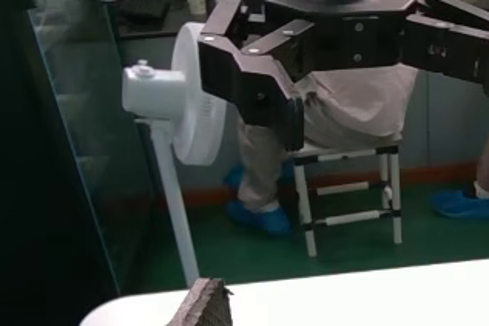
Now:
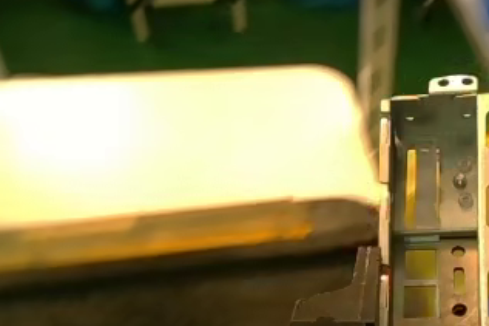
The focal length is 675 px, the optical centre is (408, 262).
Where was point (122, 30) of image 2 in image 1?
[295, 248]
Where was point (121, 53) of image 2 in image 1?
[294, 267]
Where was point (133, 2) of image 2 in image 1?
[308, 223]
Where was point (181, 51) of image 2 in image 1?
[346, 265]
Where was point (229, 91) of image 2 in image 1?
[478, 276]
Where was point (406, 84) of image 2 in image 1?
out of view
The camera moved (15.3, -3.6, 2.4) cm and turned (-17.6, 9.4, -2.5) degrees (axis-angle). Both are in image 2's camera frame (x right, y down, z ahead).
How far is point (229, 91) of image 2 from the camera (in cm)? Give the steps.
Same point in image 1: (478, 276)
Lens distortion: small
Corrected for the turn = (478, 276) rotated by (17.6, -9.4, 2.5) degrees = (371, 64)
Disparity in x = 371 − 229 = 142 px
Pixels from centre = 371 − 408 = -37 px
Depth = (focal length × move right − pixels from centre × move ahead) ÷ disparity = (675 × 15.3 − (-37) × 2.4) ÷ 142 = (10327.5 − (-88.8)) ÷ 142 = 10416.3 ÷ 142 = 73.4 cm
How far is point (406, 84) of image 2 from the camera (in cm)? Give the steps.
Same point in image 1: out of view, so can't triangulate
Depth ≈ 221.5 cm
